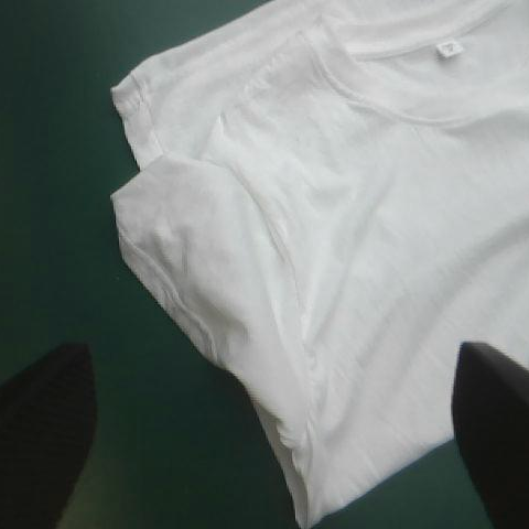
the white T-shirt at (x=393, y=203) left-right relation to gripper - Right
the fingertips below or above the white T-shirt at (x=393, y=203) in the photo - Below
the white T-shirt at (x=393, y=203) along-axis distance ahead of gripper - 24.1 cm
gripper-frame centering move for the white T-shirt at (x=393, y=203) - 8.0 cm to the right, then 3.4 cm down
